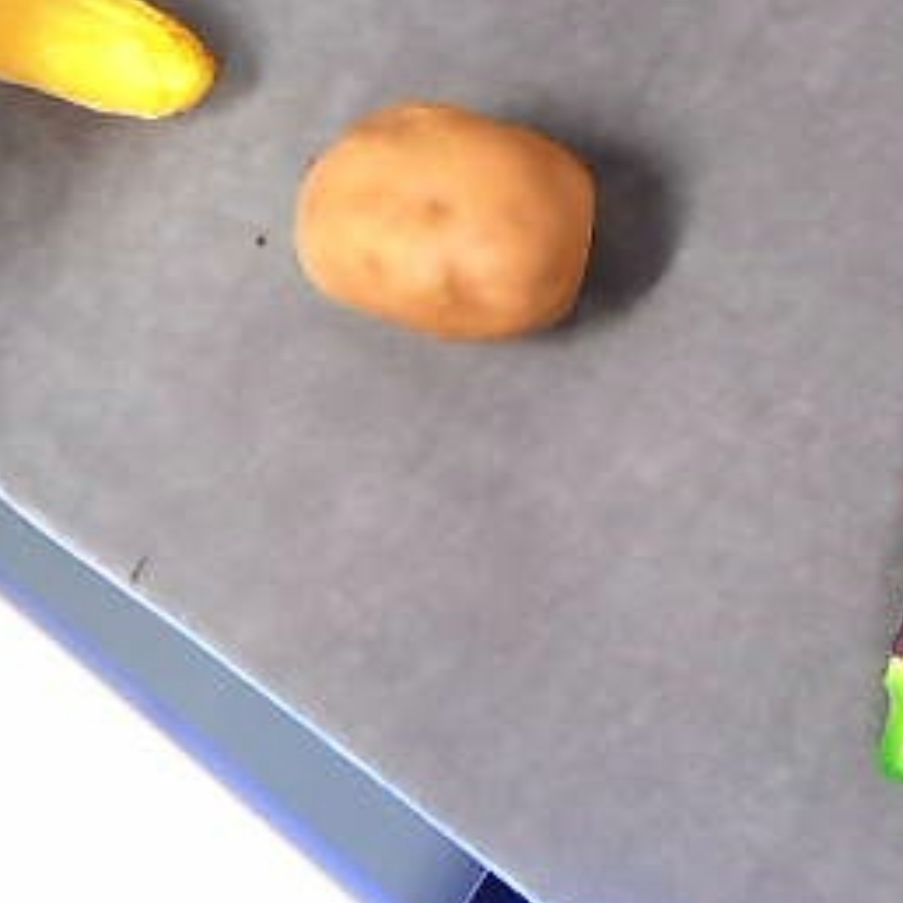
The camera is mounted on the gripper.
Which way would a fan aimed from the potato at the yellow corn-like toy push the air, left or right as seen by the camera?
Answer:
left
If a spotlight sweeping sideways lit the potato first and then the yellow corn-like toy, which way was it moving, right or left?
Answer:
left
